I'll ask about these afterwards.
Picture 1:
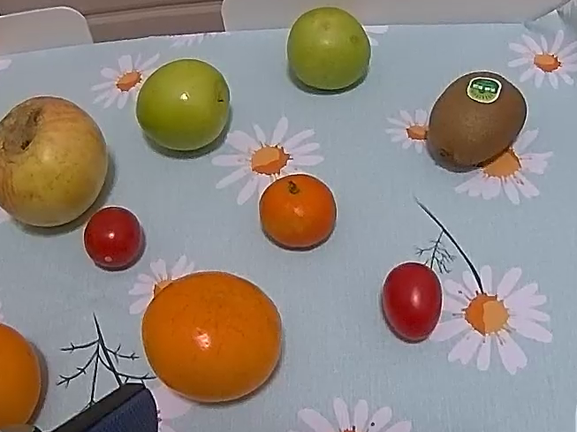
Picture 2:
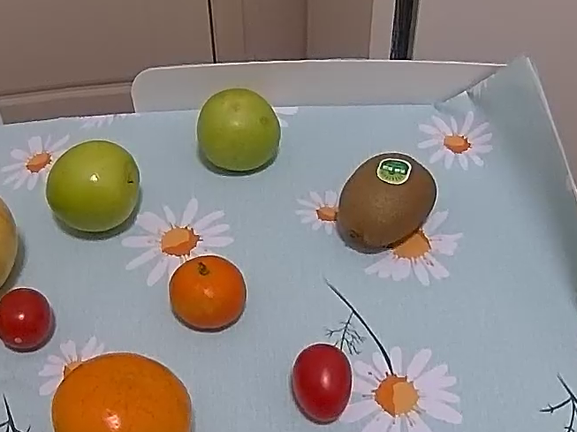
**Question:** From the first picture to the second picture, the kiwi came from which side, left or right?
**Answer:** right

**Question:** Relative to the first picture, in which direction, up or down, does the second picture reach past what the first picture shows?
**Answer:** up

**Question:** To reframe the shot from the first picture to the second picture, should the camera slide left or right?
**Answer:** right

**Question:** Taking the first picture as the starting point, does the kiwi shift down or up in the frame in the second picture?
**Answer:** down

